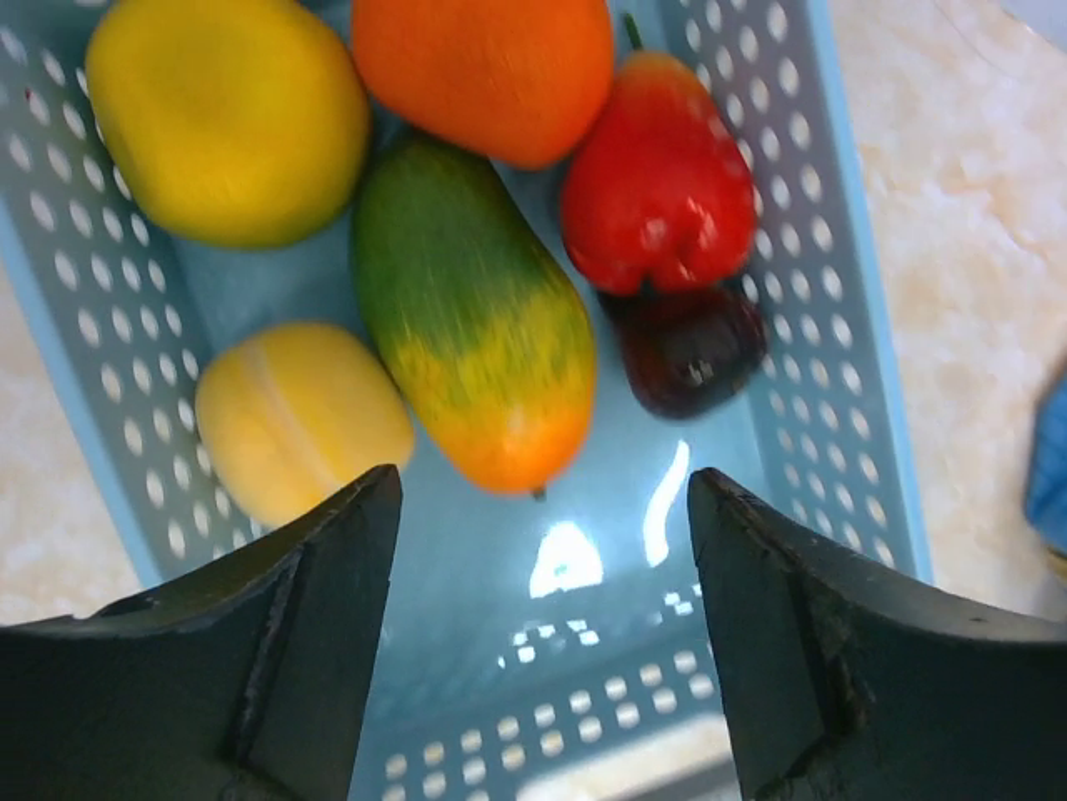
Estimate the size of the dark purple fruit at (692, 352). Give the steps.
Physical size ≈ 4.8 cm
Edge pixels: (624, 357), (766, 348)
Size in pixels = sqrt((766 - 624)^2 + (357 - 348)^2) = 142 px
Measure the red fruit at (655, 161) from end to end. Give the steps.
Physical size ≈ 8.0 cm
Edge pixels: (651, 51), (661, 291)
Size in pixels = sqrt((661 - 651)^2 + (291 - 51)^2) = 240 px
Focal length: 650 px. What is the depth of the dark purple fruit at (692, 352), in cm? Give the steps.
Distance from the camera = focal length * physical size / size in pixels = 650 * 4.8 / 142 = 22.0 cm
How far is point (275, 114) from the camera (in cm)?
17.3
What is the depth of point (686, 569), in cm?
27.1
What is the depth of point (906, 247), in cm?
26.8
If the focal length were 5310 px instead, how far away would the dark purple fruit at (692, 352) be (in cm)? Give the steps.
Distance from the camera = focal length * physical size / size in pixels = 5310 * 4.8 / 142 = 179.5 cm
